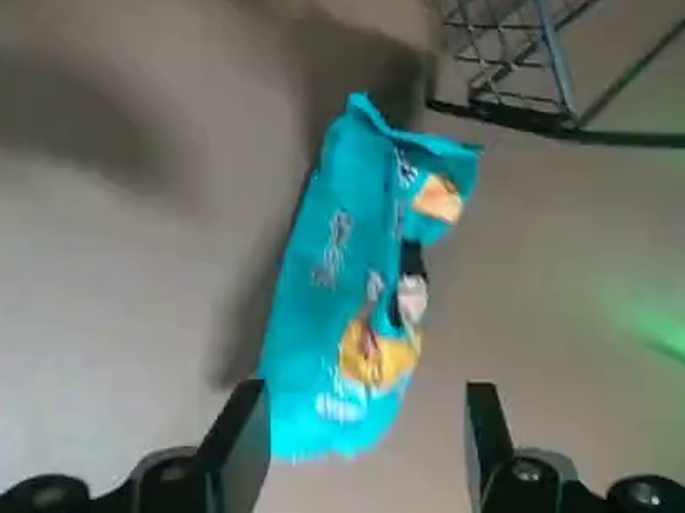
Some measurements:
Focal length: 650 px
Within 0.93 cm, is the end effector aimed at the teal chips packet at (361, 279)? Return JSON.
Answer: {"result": false}
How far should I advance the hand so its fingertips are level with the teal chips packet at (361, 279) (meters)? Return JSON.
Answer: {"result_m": 0.043}
